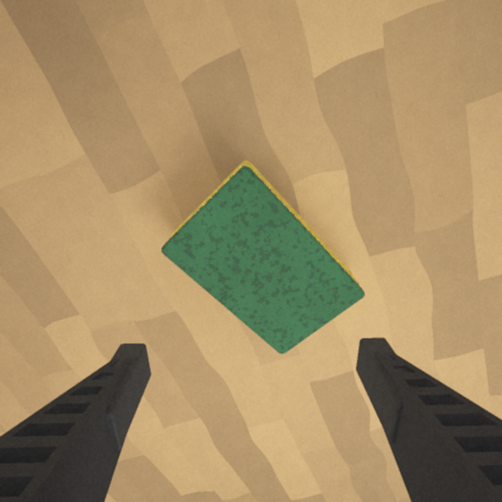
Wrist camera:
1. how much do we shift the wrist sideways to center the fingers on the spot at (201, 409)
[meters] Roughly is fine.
Left 0.04 m.
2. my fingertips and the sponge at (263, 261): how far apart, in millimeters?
61 mm.
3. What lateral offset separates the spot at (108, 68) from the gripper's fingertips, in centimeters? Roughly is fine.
Left 7 cm.
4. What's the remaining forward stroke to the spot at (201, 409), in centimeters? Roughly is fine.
10 cm.
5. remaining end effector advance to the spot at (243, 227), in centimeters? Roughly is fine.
6 cm.
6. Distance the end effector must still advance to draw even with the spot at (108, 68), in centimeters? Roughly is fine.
9 cm.
